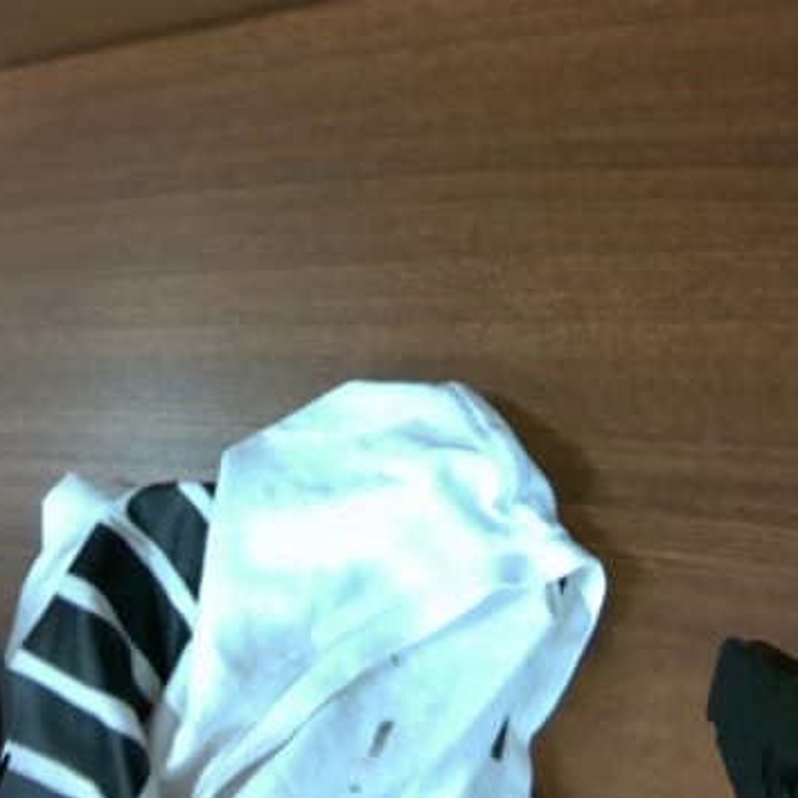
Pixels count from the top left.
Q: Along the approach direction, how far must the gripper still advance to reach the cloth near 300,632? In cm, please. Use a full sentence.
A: The forward distance from the fingertips along the gripper's axis to the cloth near 300,632 is 11.2 cm.
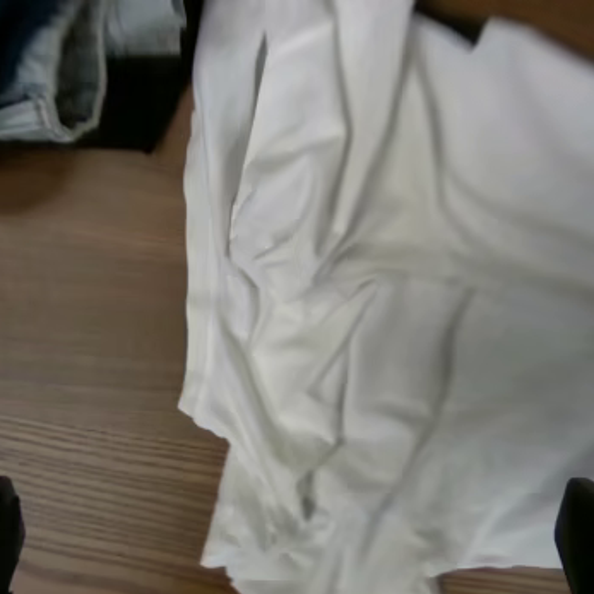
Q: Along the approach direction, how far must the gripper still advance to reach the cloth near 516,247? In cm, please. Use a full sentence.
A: The forward distance from the fingertips along the gripper's axis to the cloth near 516,247 is 25.0 cm.
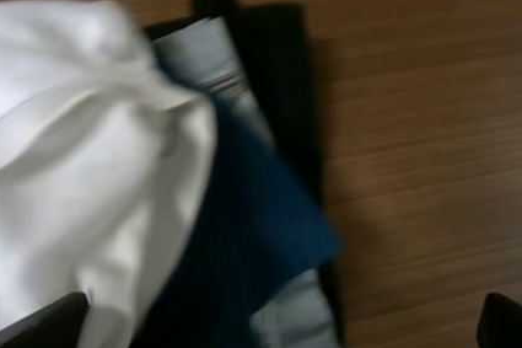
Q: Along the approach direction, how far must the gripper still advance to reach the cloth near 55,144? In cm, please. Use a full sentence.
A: The forward distance from the fingertips along the gripper's axis to the cloth near 55,144 is 3.6 cm.
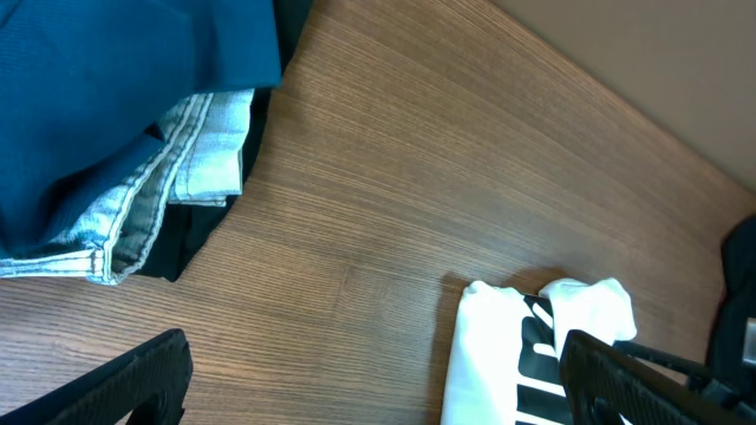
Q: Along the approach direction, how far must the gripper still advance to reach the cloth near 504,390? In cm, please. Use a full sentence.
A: The forward distance from the fingertips along the gripper's axis to the cloth near 504,390 is 15.0 cm.
